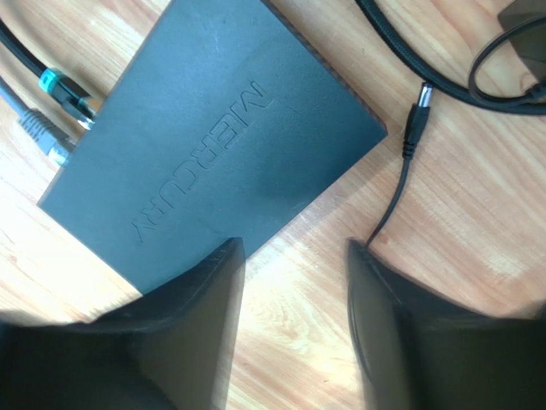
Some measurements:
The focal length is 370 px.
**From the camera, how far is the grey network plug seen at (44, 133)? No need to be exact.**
19 centimeters

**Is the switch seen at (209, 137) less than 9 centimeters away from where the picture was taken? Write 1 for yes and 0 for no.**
0

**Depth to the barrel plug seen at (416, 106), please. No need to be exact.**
16 centimeters

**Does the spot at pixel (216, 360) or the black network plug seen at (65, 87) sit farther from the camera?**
the black network plug seen at (65, 87)

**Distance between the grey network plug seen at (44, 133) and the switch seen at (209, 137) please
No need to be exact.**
9 centimeters

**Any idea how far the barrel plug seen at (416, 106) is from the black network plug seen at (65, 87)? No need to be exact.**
17 centimeters

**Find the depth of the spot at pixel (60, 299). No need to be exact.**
27 centimeters

